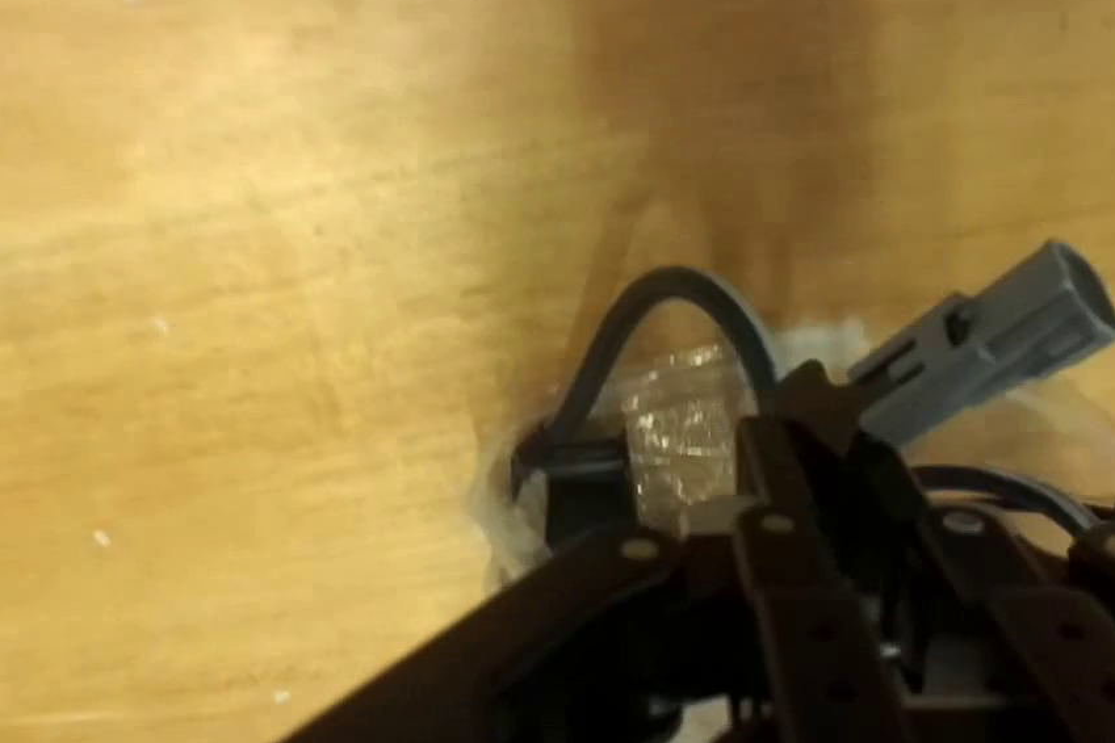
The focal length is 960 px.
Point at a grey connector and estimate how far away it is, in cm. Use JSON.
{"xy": [996, 339], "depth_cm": 15.0}
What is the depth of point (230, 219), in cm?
28.0
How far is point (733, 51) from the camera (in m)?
0.274
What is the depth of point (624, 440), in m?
0.297
